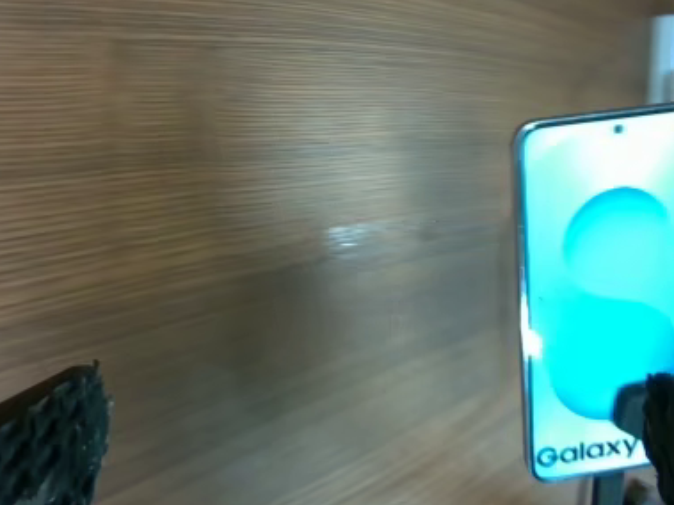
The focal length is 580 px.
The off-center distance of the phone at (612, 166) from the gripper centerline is 7.1 centimetres to the right.
